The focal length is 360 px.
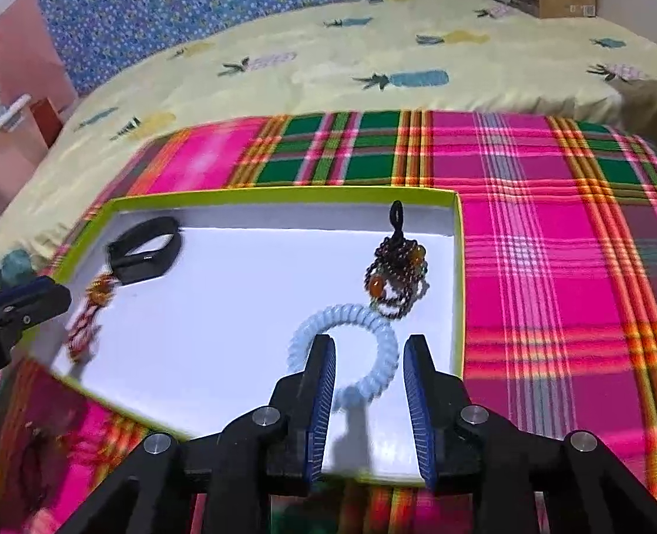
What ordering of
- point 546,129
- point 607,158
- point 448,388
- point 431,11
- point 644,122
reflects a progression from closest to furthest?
point 448,388, point 607,158, point 546,129, point 644,122, point 431,11

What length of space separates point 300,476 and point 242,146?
324 mm

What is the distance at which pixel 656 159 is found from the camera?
0.211 m

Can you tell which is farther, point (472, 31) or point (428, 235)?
point (472, 31)

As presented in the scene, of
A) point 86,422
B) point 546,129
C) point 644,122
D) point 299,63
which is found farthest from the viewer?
point 299,63

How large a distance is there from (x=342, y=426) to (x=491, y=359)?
7.8 centimetres

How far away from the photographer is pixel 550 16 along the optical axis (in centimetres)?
82.9

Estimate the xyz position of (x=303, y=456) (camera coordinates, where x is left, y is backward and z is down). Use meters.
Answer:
(0.006, -0.071, 0.041)

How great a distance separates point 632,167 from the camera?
0.213 m

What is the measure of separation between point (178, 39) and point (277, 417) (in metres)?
1.459

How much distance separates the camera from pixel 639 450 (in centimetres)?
10.4

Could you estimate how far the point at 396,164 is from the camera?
26.9cm

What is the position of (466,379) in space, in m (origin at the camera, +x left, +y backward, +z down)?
(-0.063, -0.154, 0.053)

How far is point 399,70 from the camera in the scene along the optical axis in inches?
23.21

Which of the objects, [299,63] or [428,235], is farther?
[299,63]

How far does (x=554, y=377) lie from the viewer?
0.142 metres

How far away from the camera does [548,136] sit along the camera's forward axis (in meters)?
0.256

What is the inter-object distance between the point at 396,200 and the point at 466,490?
167 mm

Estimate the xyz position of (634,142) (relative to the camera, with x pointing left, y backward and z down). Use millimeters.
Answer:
(-282, -231, -116)

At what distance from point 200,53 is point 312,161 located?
1.005 metres

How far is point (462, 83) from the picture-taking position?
20.26 inches

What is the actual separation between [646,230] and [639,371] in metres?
0.111

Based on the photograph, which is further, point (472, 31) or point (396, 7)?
point (396, 7)
